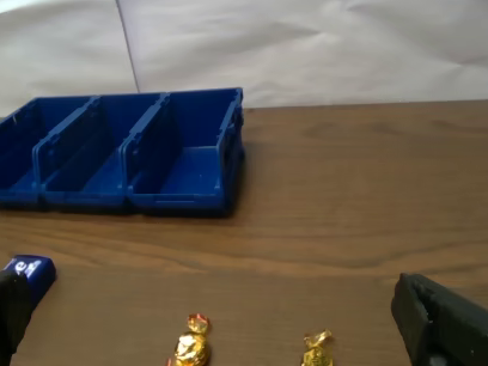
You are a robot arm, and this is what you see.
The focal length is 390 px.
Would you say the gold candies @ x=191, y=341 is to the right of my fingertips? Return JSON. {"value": false}
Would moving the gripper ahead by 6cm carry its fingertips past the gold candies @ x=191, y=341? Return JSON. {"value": false}
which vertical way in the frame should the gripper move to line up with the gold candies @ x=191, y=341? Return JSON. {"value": "down"}
